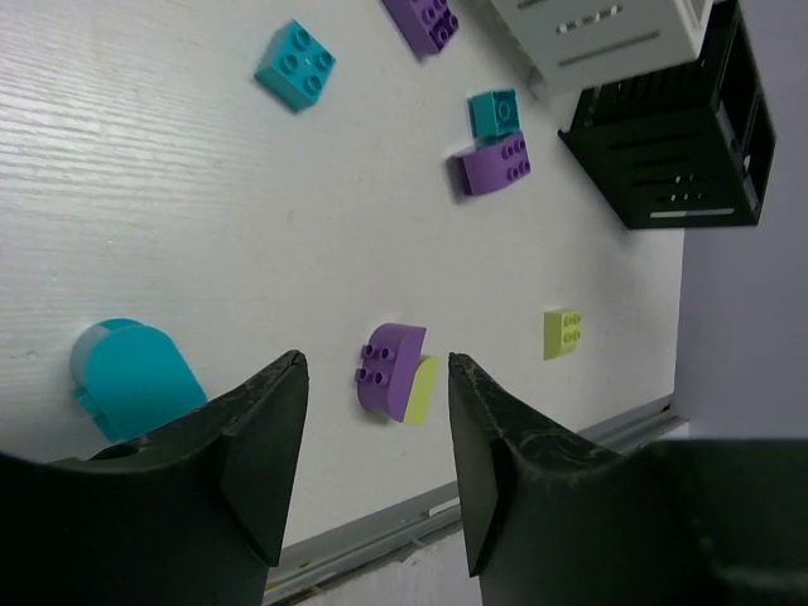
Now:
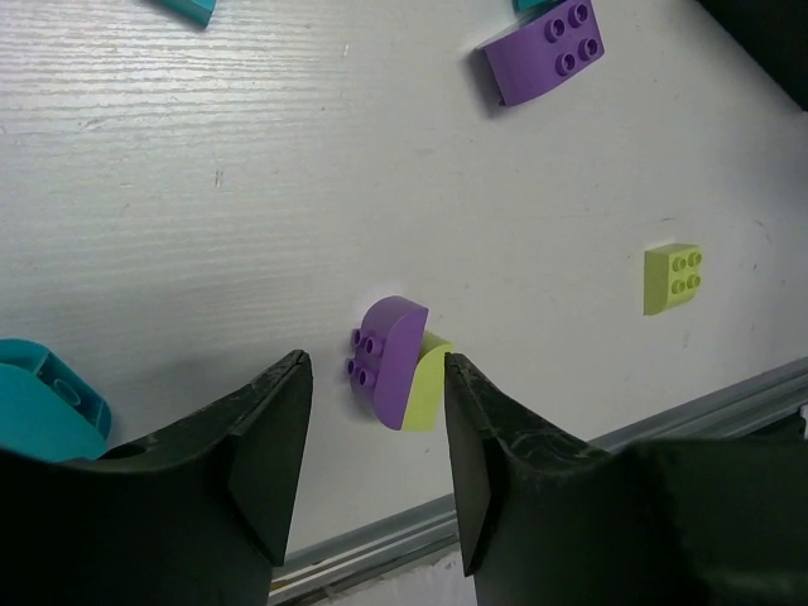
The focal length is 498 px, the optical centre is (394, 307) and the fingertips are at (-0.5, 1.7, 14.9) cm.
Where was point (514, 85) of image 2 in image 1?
[480, 182]
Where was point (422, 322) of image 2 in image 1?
[421, 338]
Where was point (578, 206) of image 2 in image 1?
[506, 273]
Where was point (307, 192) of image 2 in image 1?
[344, 236]
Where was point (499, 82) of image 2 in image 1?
[469, 179]
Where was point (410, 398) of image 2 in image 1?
[411, 397]
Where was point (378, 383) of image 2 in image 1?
[391, 382]
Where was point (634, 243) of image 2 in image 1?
[538, 304]
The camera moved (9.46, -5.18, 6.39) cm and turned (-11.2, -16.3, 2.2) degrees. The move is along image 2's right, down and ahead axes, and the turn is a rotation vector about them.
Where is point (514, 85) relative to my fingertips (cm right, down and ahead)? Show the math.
Same point in image 1: (480, 182)
Lens distortion: small
Corrected for the turn = (480, 182) rotated by (11.2, 16.3, -2.2) degrees = (644, 45)
Parallax in x = 644 − 514 = 130 px
Pixels from centre = 644 − 394 = 250 px
Depth = (focal length × move right − pixels from centre × move ahead) ÷ parallax = (498 × 9.46 − 250 × 6.39) ÷ 130 = (4711.08 − 1597.5) ÷ 130 = 3113.58 ÷ 130 = 24.0 cm
Right of the camera ≈ 5.8 cm
Down from the camera ≈ -10.8 cm
Offset = (right, down, depth) − fingertips = (5.8, -10.8, 24.0) − (-0.5, 1.7, 14.9) = (6.3, -12.5, 9.1) cm
Between the fingers? no
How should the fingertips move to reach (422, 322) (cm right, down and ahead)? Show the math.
Same point in image 1: (421, 338)
Lens distortion: small
Corrected for the turn = (421, 338) rotated by (11.2, 16.3, -2.2) degrees = (570, 234)
Parallax in x = 570 − 422 = 148 px
Pixels from centre = 570 − 394 = 176 px
Depth = (focal length × move right − pixels from centre × move ahead) ÷ parallax = (498 × 9.46 − 176 × 6.39) ÷ 148 = (4711.08 − 1124.64) ÷ 148 = 3586.44 ÷ 148 = 24.2 cm
Right of the camera = (x − centre x) × depth ÷ focal length = (422 − 394) × 24.2 ÷ 498 = 1.4 cm
Down from the camera = (y − centre y) × depth ÷ focal length = (322 − 307) × 24.2 ÷ 498 = 0.7 cm
Offset = (right, down, depth) − fingertips = (1.4, 0.7, 24.2) − (-0.5, 1.7, 14.9) = (1.9, -1.0, 9.3) cm
Between the fingers? no
